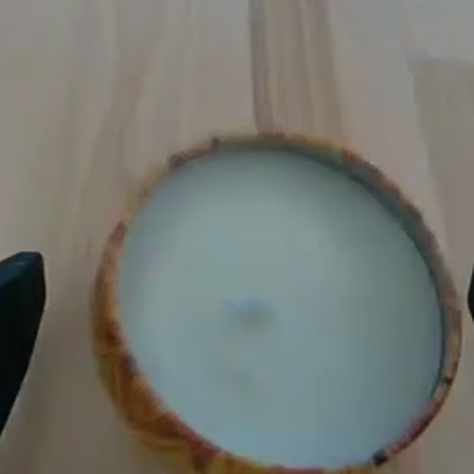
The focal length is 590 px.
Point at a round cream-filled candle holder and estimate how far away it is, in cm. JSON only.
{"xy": [250, 471], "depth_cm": 8.1}
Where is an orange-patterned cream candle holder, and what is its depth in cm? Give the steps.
Position in the image: (278, 332)
Edge pixels: (124, 216), (433, 417)
Span in pixels = √((433 - 124)² + (417 - 216)²) = 369 px
Actual span ≈ 5.8 cm
Distance = focal length × actual span / span in pixels = 590 × 5.8 / 369 = 9.3 cm
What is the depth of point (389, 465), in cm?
12.0
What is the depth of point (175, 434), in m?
0.081
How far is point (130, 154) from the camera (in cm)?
14.9
